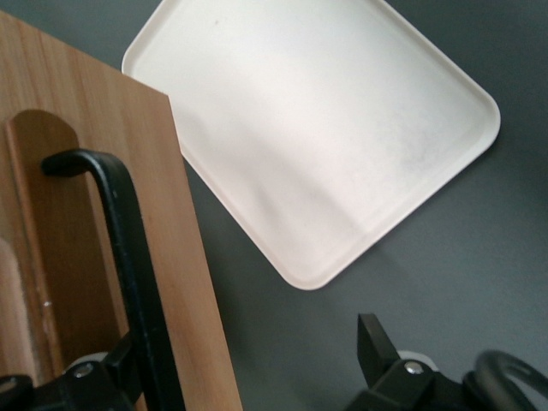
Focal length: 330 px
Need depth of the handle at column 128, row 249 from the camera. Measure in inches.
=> Depth: 4.6 inches.
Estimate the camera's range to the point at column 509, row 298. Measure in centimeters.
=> It's 31.2 centimeters away.
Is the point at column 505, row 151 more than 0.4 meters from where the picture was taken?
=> No
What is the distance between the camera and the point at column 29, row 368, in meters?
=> It's 0.116 meters away.
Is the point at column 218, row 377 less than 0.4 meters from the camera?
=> Yes
